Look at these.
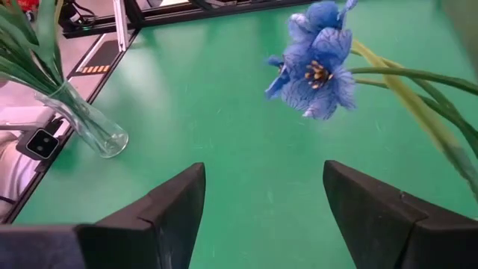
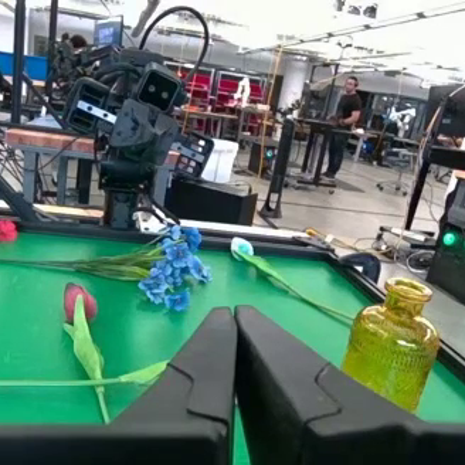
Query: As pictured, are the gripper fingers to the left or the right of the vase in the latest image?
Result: left
